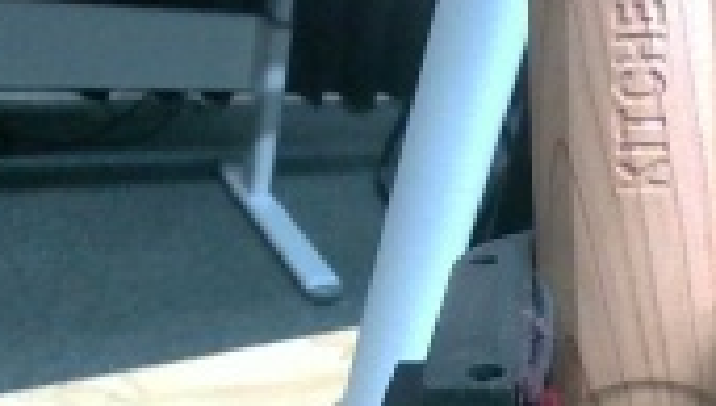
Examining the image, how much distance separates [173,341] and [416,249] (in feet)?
4.50

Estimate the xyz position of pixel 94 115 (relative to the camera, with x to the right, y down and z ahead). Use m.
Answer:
(-0.559, -0.186, 2.191)

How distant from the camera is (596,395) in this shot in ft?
0.30

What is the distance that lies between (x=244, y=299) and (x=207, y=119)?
73.4 centimetres

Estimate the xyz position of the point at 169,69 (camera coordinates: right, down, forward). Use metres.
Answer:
(-0.321, -0.234, 1.758)

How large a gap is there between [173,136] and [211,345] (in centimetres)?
76.5

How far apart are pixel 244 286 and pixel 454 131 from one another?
152.4 centimetres

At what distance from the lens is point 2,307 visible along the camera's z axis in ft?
5.04

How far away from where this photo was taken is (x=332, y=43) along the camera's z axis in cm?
229.5

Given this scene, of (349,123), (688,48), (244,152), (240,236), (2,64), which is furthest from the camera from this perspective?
(349,123)

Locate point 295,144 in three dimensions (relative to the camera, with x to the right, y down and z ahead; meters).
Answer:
(-0.136, -0.135, 2.261)

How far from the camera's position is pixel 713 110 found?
0.301ft

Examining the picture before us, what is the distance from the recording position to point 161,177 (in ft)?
6.53

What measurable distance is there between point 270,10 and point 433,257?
5.343ft

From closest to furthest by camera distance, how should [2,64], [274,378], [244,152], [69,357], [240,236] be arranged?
[274,378] → [69,357] → [2,64] → [240,236] → [244,152]

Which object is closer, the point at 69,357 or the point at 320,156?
the point at 69,357

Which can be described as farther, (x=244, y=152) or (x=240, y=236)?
(x=244, y=152)

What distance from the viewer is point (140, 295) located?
5.328 ft

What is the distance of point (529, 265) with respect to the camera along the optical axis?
10.2 cm

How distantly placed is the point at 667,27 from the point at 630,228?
0.02 meters

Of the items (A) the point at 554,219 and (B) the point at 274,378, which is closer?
(A) the point at 554,219

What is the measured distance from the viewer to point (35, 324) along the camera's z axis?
4.949 feet

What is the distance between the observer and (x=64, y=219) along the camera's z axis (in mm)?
1788
